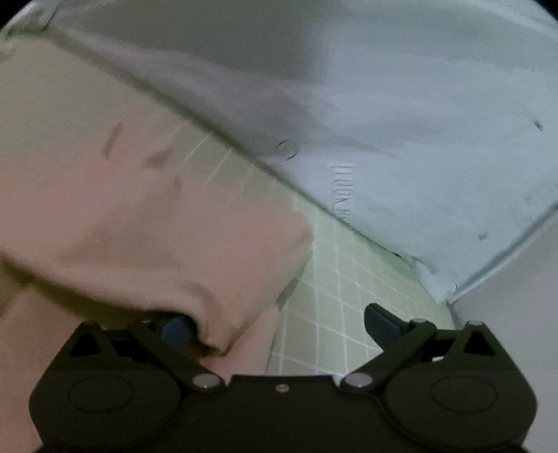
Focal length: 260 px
Estimate the distance between the camera and point (154, 45). Use millimetres. Reply in plain English.
About 261 mm.
Estimate the distance between the camera and point (388, 293). Use millimetres. Reply in plain English.
About 312 mm.
Estimate the distance between the camera and point (477, 146). Use millimetres. Reply in plain English.
About 301 mm.
Estimate the distance between the camera and point (292, 169). Use millimetres. Reply in plain English.
About 352 mm.
Estimate the distance between the camera and point (268, 372). Use millimetres. Reply in plain English.
About 148 mm.
Estimate the distance between the camera and point (266, 144). Use millimetres. Reply in plain English.
About 342 mm.
Estimate the camera's range to point (299, 53). Use millimetres. Reply in plain English.
About 273 mm from the camera.
